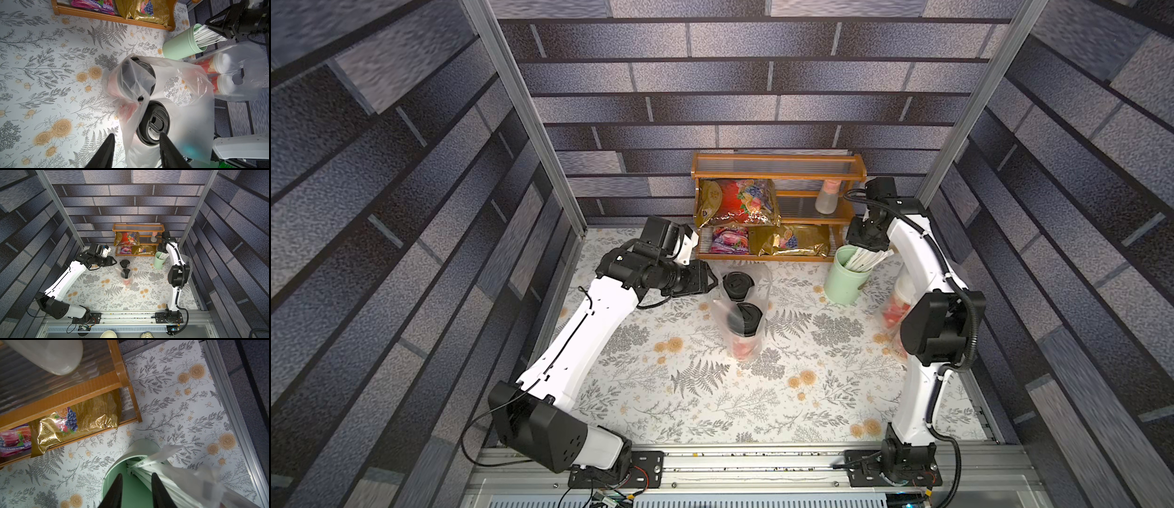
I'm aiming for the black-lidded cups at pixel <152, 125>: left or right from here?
right
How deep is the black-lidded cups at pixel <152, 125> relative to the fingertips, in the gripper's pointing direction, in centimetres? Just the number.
7.3
